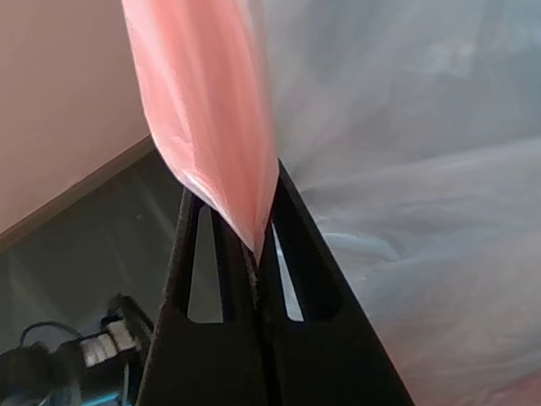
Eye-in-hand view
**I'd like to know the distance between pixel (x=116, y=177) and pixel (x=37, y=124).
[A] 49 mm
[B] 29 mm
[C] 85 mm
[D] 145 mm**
[D]

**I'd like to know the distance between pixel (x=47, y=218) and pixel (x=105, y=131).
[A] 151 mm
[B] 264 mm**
[A]

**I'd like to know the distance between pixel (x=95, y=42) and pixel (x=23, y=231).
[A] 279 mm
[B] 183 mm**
[A]

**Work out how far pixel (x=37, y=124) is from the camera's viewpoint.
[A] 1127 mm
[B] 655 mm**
[B]

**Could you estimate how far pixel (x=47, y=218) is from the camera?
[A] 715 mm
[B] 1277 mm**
[A]

